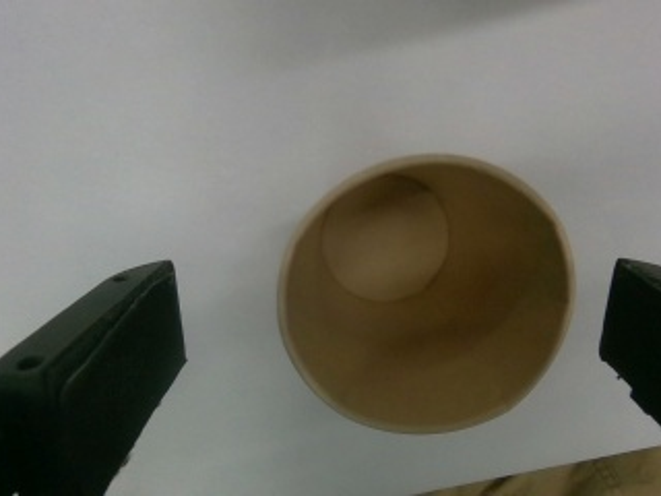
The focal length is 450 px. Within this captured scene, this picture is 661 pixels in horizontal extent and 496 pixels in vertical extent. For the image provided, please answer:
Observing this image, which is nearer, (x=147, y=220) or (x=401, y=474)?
(x=147, y=220)

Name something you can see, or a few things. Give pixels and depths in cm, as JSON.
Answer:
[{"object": "tan paper cup", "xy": [426, 300], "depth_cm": 17.8}]

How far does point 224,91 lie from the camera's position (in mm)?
170

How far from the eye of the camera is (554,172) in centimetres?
18.0

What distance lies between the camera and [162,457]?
21.1 centimetres

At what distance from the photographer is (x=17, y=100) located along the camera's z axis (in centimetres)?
16.9

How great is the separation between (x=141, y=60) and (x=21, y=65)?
43 mm

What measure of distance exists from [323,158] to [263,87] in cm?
3.4

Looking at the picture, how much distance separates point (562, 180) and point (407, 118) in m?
0.070

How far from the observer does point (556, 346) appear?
0.341 feet

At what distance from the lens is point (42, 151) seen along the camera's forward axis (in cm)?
17.4

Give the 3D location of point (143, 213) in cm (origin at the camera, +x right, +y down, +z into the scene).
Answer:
(-7.4, -1.4, 18.1)

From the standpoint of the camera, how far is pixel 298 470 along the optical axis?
21.4 centimetres

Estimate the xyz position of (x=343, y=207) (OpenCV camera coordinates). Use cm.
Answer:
(0.6, -1.6, 18.0)

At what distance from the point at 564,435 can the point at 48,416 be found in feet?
0.747

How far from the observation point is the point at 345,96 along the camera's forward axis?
171mm

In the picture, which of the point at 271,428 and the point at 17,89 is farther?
the point at 271,428

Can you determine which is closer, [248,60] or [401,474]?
[248,60]
